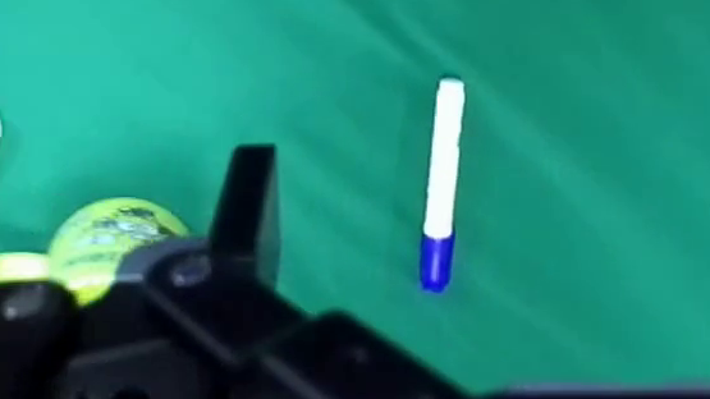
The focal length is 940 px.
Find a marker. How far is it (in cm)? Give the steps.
Position in the image: (449, 92)
Edge pixels: (433, 290), (453, 78)
Size in the image = sqrt((453 - 433)^2 + (290 - 78)^2) = 213 px
Physical size: about 13.2 cm
Distance = focal length * physical size / size in the image = 940 * 13.2 / 213 = 58.3 cm
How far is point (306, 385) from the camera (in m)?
0.09
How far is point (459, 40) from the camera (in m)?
0.54
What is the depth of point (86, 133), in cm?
51.1
